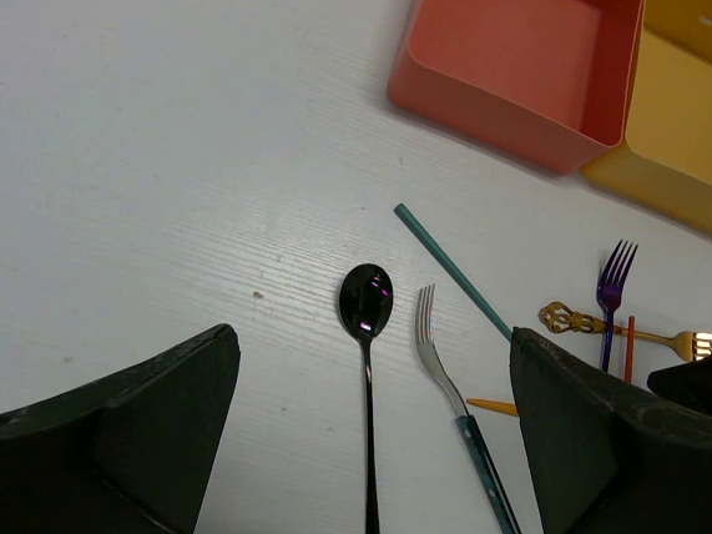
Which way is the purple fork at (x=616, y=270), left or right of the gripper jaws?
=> right
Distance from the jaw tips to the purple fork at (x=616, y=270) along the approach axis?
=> Around 19.6cm forward.
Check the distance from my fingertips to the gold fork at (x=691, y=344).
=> Roughly 39.5cm.
